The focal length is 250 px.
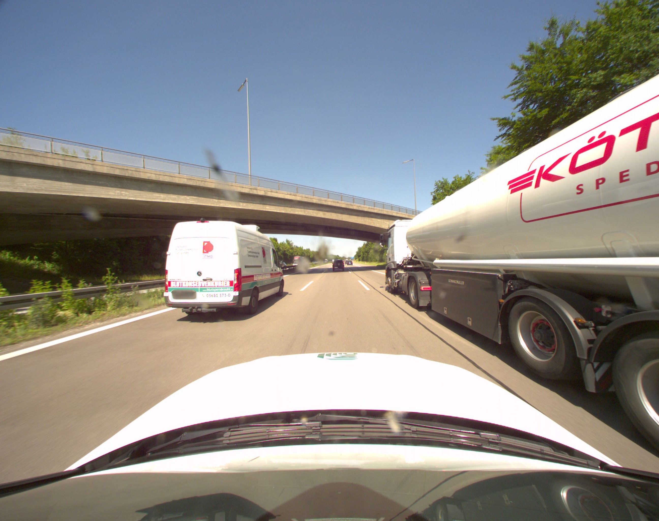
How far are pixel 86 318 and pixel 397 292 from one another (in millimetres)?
10082

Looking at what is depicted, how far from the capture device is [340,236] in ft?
156

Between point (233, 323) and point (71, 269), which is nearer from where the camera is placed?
point (233, 323)

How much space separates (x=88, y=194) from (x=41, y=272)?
765 inches

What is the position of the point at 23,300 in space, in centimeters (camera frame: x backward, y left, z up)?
(-601, 758, -99)

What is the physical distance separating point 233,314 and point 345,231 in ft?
127

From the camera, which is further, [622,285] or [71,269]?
[71,269]

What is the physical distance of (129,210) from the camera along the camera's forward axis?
63.1ft

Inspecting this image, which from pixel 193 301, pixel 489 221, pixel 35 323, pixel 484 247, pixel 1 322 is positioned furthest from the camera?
pixel 35 323

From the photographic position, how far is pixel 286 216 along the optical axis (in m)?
26.4

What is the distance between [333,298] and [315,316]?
3.23m

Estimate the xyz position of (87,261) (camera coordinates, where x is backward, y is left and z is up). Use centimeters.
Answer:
(-2978, 2979, -25)

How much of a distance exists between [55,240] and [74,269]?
680cm

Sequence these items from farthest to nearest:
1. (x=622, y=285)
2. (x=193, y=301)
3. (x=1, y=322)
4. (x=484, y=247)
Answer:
(x=1, y=322), (x=193, y=301), (x=484, y=247), (x=622, y=285)

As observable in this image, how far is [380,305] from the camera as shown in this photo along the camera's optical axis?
27.3 ft

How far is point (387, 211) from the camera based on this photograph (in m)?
35.3

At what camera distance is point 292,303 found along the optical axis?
890 centimetres

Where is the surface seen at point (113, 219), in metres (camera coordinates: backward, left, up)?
(-23.45, 21.03, 3.69)

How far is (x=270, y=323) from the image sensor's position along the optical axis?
606 cm

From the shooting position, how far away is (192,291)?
458 centimetres

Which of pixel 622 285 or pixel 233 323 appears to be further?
pixel 233 323

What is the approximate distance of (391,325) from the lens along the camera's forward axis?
18.8 ft

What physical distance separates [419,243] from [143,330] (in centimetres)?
797
